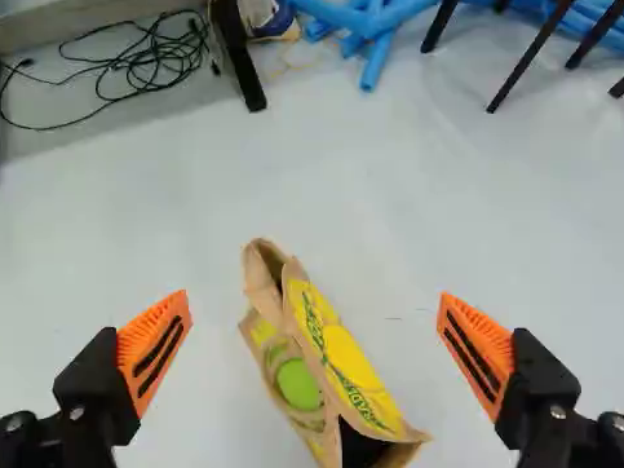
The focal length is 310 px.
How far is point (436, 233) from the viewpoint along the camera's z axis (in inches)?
35.97

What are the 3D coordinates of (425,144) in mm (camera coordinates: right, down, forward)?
(382, -301, 1034)

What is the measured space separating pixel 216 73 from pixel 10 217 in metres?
0.801

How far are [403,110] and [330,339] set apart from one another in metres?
0.837

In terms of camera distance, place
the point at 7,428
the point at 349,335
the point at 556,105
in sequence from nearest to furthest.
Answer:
the point at 7,428 → the point at 349,335 → the point at 556,105

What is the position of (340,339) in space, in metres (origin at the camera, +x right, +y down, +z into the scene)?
(0.064, 0.235, 0.688)

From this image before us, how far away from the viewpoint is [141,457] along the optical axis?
70.5 centimetres

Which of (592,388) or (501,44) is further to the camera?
(501,44)

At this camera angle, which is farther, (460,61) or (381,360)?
(460,61)

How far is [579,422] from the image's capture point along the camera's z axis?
10.4 centimetres

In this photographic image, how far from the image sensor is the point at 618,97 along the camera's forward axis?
3.725 feet

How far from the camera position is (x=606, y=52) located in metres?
1.228

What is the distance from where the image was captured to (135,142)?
102.3 centimetres

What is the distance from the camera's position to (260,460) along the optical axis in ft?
2.310

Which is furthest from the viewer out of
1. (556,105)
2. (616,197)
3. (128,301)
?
(556,105)

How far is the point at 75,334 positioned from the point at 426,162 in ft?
3.694

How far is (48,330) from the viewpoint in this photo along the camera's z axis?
2.635 ft

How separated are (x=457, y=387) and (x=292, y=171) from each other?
0.753 meters

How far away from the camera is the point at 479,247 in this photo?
899 mm

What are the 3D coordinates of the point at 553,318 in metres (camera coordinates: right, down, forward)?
(0.655, 0.229, 0.824)

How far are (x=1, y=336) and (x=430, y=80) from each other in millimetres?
1543

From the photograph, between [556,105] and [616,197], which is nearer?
[616,197]

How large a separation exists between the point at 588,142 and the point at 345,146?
33.65 inches
